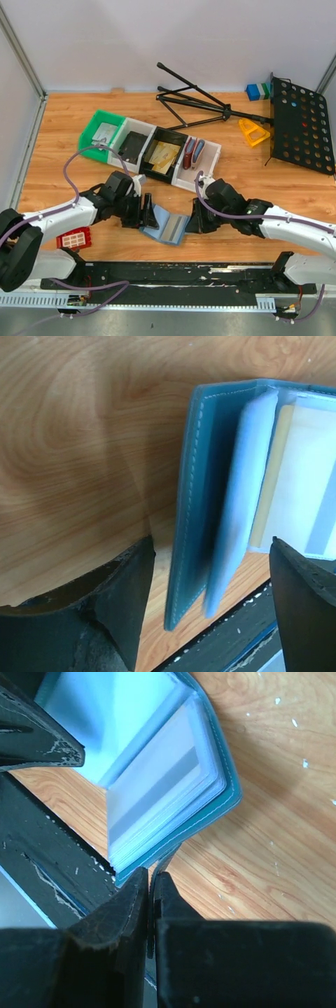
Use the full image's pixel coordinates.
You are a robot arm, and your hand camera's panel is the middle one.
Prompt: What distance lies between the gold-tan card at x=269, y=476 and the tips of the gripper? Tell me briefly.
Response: The gold-tan card at x=269, y=476 lies roughly 48 mm from the fingertips.

